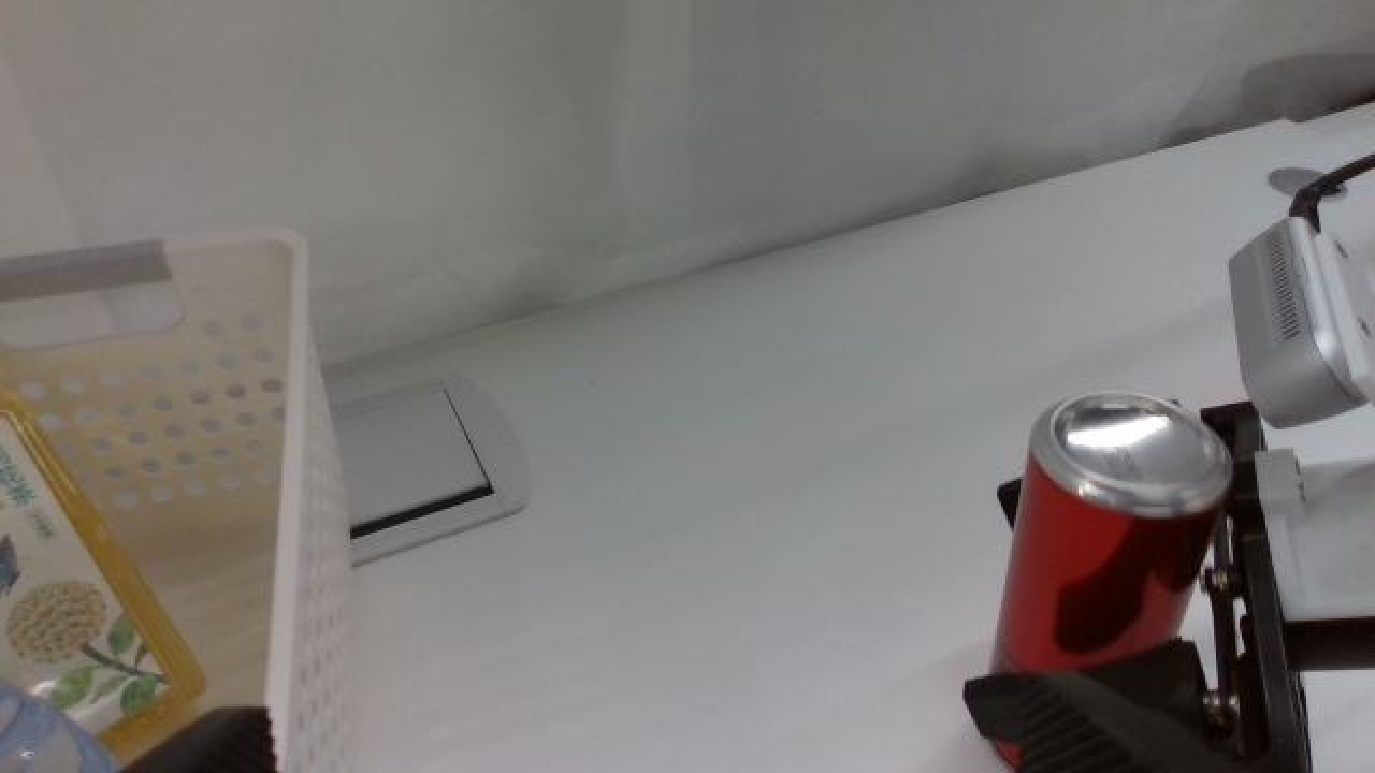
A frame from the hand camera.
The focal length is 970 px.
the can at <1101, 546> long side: 8.3cm.
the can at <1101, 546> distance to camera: 27.6cm.
